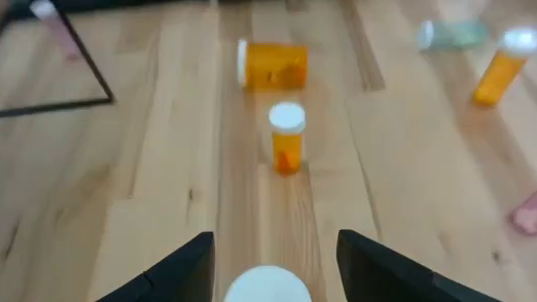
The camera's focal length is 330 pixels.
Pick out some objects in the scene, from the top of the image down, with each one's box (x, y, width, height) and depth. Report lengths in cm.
pink bottle: [30, 0, 51, 60]; 40.4 cm
white round bottle cap: [417, 21, 17, 29]; 35.7 cm
white round bottle cap: [238, 39, 10, 47]; 32.7 cm
orange pill bottle: [238, 40, 70, 49]; 33.2 cm
white round bottle cap: [268, 102, 38, 33]; 24.4 cm
orange pill bottle: [268, 102, 38, 73]; 24.3 cm

